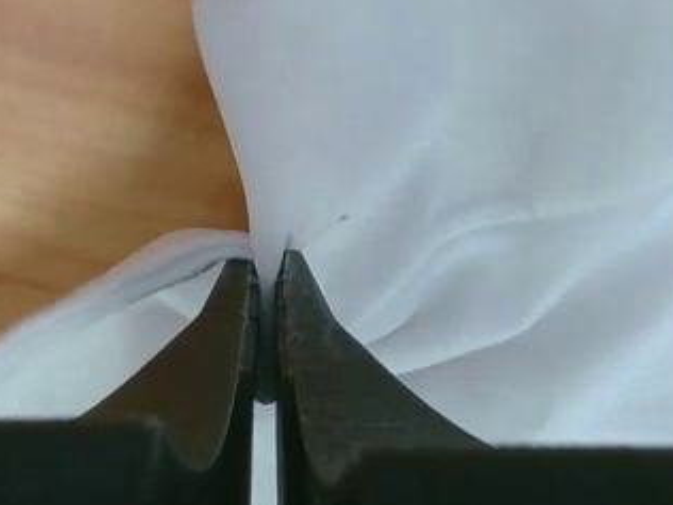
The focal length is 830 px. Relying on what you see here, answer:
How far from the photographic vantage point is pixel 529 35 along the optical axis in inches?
7.62

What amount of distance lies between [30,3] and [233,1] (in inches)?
1.87

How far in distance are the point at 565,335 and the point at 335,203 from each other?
0.07m

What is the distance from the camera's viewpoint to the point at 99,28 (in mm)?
183

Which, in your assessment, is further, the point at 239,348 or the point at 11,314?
the point at 11,314

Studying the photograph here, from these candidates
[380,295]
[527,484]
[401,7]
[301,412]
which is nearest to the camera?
[527,484]

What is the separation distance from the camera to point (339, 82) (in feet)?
0.60

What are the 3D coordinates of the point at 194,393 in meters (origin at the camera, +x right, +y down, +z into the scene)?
(-0.015, 0.015, 0.088)

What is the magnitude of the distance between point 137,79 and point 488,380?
117mm

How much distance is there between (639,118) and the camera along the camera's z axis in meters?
0.20

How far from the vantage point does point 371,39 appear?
0.597 feet

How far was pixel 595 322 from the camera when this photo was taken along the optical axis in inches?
8.72

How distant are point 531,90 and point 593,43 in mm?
18

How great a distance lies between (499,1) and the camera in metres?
0.19

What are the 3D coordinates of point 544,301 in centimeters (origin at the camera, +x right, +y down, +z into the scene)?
(5.2, 1.2, 21.7)

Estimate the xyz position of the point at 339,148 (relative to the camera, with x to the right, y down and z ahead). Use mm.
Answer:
(1, -24, 186)

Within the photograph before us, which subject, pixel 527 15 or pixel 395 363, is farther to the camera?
pixel 395 363

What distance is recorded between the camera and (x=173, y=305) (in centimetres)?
19.6

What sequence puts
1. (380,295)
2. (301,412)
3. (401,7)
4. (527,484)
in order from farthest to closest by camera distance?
(380,295), (401,7), (301,412), (527,484)

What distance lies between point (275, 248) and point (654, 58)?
104 mm

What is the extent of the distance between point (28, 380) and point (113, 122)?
6.7 centimetres

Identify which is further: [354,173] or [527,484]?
[354,173]

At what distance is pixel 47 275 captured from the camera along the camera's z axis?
203 millimetres
